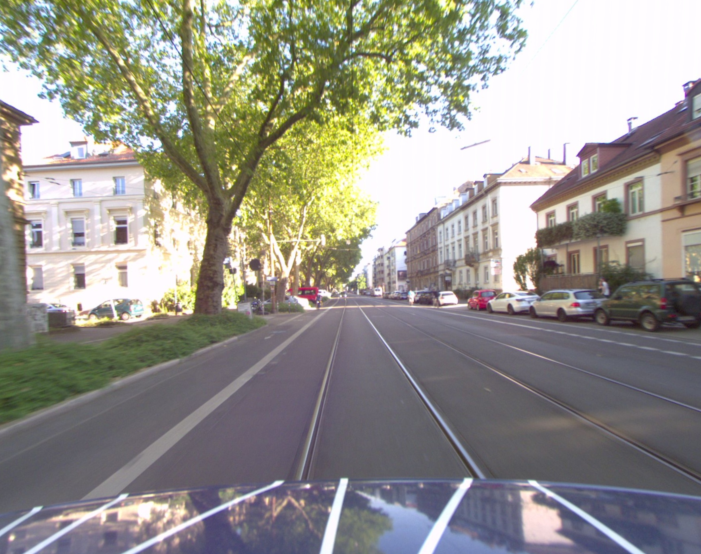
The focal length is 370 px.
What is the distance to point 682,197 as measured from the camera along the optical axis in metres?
18.0

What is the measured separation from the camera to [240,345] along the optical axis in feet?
40.2

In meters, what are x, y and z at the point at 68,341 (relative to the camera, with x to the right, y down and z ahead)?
(-10.93, 2.51, 13.88)

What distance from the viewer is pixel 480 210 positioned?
143 ft

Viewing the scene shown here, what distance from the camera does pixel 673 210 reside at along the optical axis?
18.4m

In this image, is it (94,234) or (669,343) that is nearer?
(669,343)

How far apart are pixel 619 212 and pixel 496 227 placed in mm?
16972

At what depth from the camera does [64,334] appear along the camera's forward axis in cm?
1578

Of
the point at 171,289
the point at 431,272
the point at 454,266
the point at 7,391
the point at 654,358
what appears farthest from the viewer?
the point at 431,272

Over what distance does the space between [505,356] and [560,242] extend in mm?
19868

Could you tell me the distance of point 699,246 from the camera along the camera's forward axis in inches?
672

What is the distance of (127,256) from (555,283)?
32743mm

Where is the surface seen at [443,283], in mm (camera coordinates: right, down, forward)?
(14941, 1210, 59586)

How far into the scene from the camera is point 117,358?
24.6 feet

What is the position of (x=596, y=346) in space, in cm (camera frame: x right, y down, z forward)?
(698, 199, 1046)

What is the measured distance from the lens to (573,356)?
8914 mm

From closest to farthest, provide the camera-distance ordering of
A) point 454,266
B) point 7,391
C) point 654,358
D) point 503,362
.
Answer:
point 7,391 → point 503,362 → point 654,358 → point 454,266

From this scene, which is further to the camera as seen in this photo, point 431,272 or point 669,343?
point 431,272

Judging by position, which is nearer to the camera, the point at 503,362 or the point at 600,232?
the point at 503,362

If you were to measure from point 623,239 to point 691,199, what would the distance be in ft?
13.5

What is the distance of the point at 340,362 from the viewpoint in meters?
8.65

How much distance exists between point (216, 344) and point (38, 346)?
5496 mm

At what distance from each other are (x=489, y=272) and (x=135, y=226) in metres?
34.8
